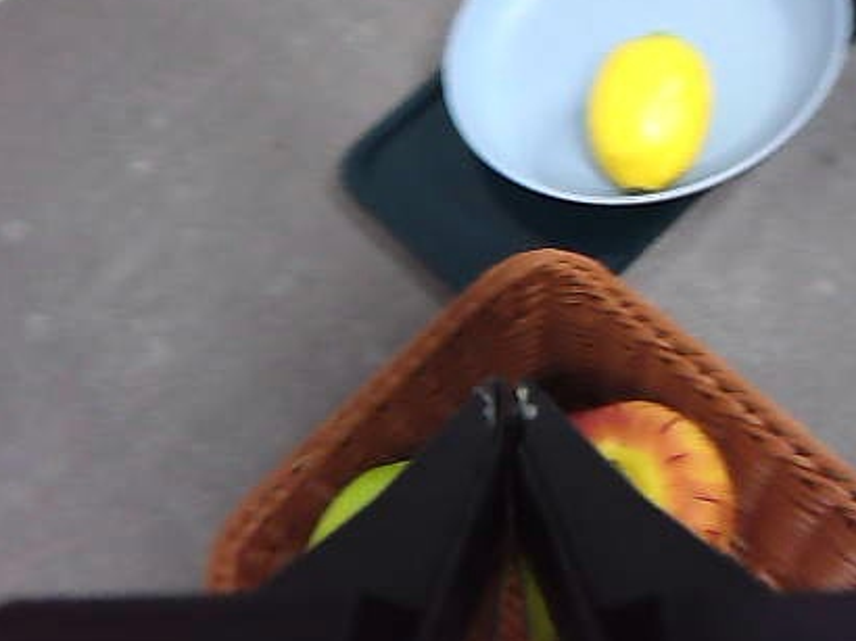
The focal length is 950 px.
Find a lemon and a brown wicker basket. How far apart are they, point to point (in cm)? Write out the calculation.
Lemon: pixel (652, 95), depth: about 43.0 cm
Brown wicker basket: pixel (545, 318), depth: about 40.7 cm
Gap in the image plane: about 11.1 cm
Depth gap = 43.0 - 40.7 = 2.3 cm
Straight-line distance = sqrt(gap in the image plane^2 + depth gap^2) = sqrt(11.1^2 + 2.3^2) = 11.3 cm
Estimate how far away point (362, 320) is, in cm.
47.8
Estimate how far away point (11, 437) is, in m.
0.498
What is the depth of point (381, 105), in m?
0.548
